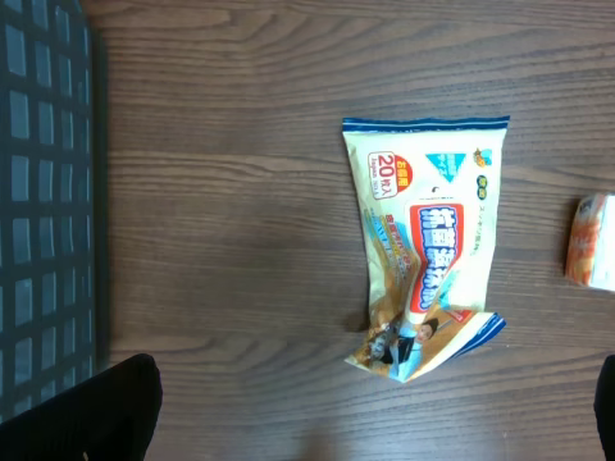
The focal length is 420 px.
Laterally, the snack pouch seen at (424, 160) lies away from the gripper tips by 4.3cm to the right.
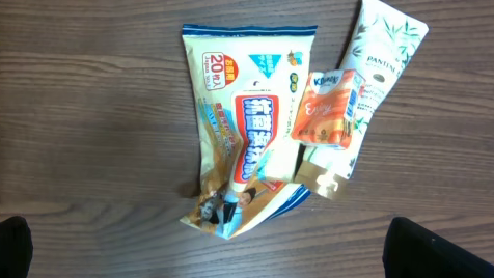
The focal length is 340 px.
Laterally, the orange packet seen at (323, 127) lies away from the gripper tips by 11.9cm to the right.
